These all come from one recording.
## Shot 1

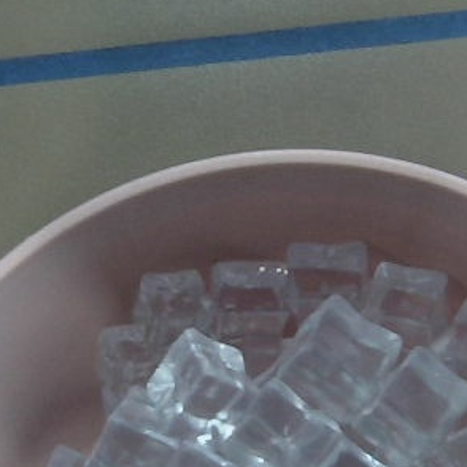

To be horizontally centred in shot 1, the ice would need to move left.
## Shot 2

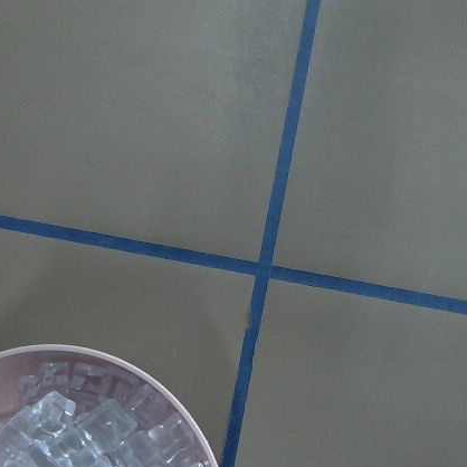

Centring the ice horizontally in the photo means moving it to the right.
